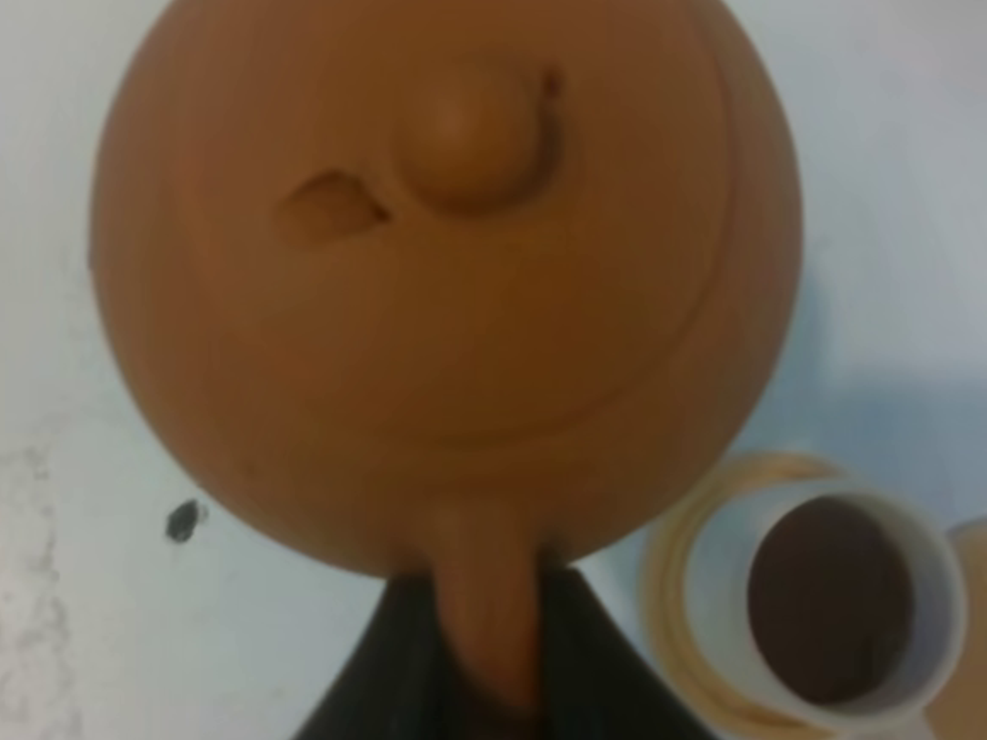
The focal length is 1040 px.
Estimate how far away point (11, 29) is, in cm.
26.9
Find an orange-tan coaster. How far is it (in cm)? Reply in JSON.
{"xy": [745, 474], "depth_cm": 26.8}
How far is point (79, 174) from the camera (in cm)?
26.6
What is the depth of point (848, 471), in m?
0.276
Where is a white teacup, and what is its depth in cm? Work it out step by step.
Pixel: (887, 722)
Edge pixels: (788, 715), (888, 499)
Size in pixels = √((888 − 788)² + (715 − 499)²) = 238 px
True size ≈ 5.3 cm
Depth = focal length × true size / size in pixels = 1040 × 5.3 / 238 = 23.2 cm
